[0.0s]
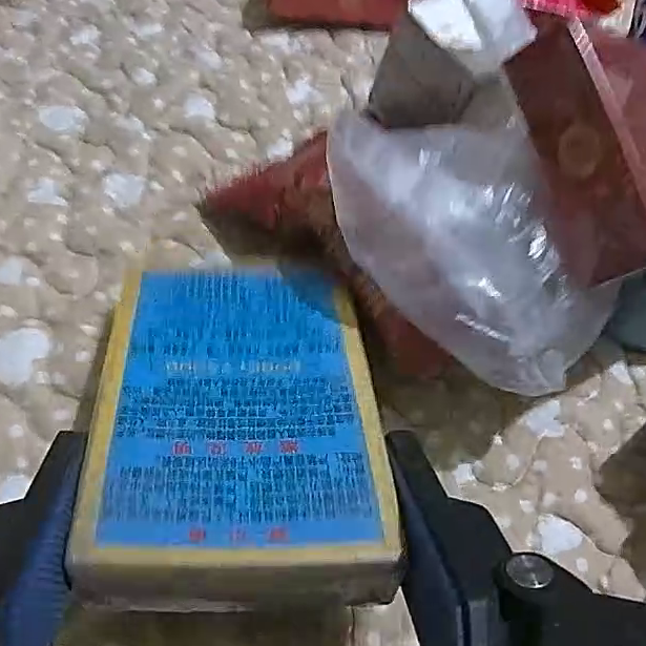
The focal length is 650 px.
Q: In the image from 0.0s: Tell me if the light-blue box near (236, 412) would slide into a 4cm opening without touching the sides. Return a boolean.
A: False
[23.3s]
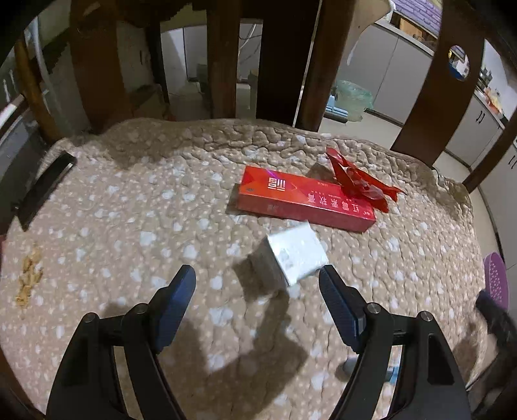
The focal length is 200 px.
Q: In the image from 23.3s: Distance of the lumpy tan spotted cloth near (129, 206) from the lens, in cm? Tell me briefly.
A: Roughly 19.1cm.
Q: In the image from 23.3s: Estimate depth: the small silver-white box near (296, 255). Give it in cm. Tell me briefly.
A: Roughly 12.5cm from the viewpoint.
